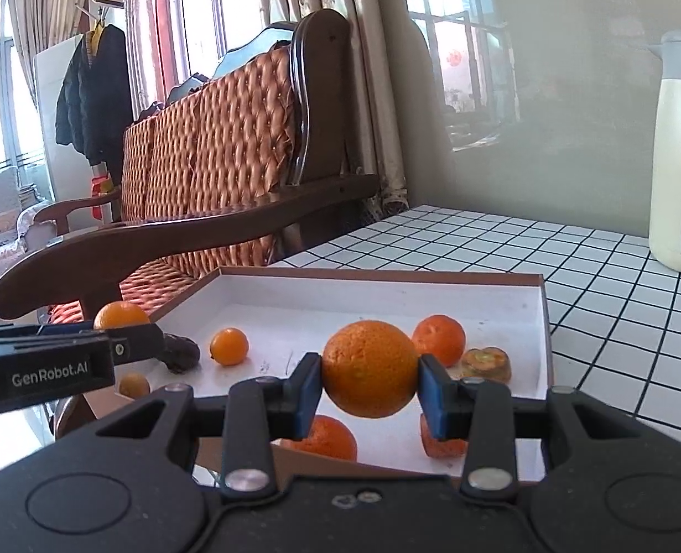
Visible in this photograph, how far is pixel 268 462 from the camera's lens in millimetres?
63

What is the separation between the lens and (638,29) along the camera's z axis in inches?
14.61

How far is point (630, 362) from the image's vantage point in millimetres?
249

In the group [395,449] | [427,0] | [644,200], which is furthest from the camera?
[427,0]

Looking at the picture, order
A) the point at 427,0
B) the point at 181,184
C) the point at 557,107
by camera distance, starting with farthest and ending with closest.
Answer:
the point at 181,184
the point at 427,0
the point at 557,107

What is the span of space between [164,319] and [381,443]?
240 millimetres

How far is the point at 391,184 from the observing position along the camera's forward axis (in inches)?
30.84

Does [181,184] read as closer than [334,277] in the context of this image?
No

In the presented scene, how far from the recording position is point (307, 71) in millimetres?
669

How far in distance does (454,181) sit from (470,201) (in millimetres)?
47

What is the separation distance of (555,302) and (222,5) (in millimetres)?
1569

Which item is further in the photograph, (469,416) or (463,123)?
(463,123)

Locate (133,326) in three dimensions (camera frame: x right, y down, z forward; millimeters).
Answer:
(-107, 26, 192)

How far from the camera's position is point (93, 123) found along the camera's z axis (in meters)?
1.86

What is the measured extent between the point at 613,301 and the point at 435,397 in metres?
0.33

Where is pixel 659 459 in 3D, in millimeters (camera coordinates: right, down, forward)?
(54, 32, 50)

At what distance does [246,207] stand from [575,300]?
0.47 metres

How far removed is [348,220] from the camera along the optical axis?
76.8 centimetres

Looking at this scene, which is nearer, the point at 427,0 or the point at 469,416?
the point at 469,416

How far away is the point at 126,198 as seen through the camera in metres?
1.72

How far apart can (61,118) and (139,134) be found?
35.25 inches

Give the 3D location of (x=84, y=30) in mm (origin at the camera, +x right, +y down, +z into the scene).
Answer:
(-2234, -2048, 2547)

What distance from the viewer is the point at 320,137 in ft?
2.35
